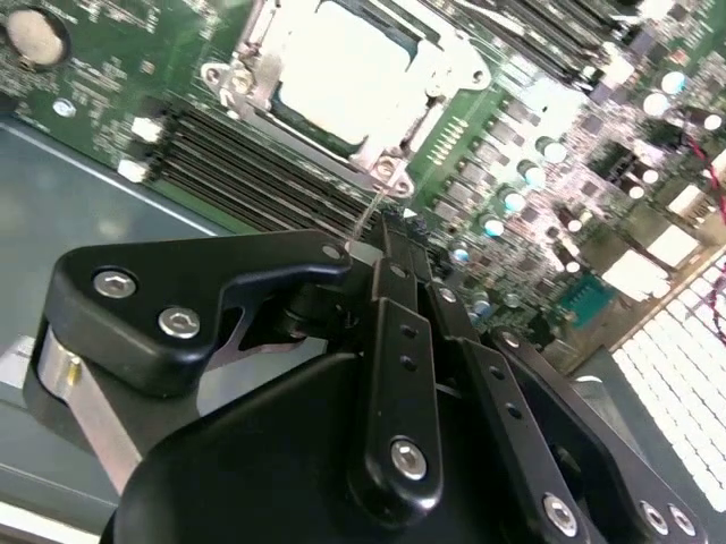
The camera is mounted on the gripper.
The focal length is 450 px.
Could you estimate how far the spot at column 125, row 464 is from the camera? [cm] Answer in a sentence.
The spot at column 125, row 464 sits 6.3 cm from the camera.
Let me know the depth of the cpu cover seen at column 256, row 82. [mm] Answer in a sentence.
In camera coordinates, the cpu cover seen at column 256, row 82 has a depth of 181 mm.
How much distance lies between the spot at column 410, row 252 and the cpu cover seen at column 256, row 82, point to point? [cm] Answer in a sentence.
The 3D distance between the spot at column 410, row 252 and the cpu cover seen at column 256, row 82 comes to 10.0 cm.
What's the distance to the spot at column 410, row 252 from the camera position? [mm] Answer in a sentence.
Measured from the camera, the spot at column 410, row 252 is 140 mm away.
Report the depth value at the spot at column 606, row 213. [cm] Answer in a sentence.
From the lens, the spot at column 606, row 213 is about 20.9 cm away.
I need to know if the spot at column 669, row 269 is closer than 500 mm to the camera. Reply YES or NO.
YES.
